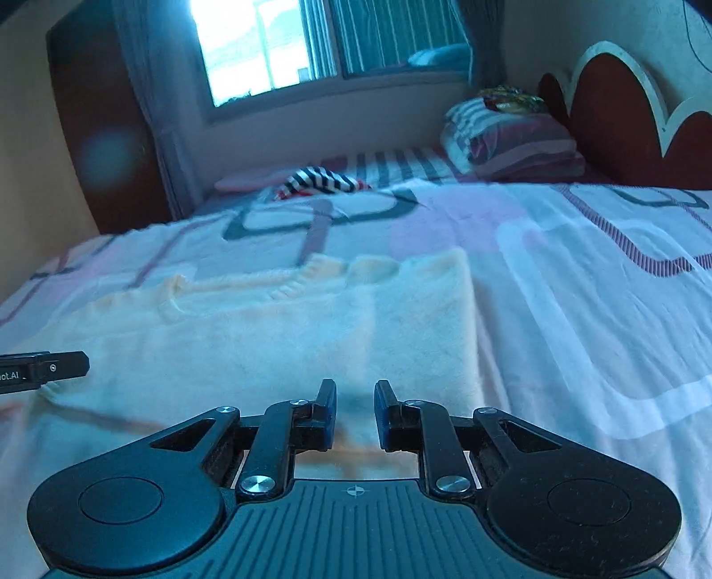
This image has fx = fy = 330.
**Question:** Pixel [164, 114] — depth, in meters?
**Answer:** 1.47m

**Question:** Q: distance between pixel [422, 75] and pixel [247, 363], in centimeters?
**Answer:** 189cm

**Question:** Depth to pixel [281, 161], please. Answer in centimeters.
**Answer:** 177cm

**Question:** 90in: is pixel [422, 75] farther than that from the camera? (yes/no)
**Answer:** no

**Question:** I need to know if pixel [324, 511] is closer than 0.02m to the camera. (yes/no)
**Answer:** no

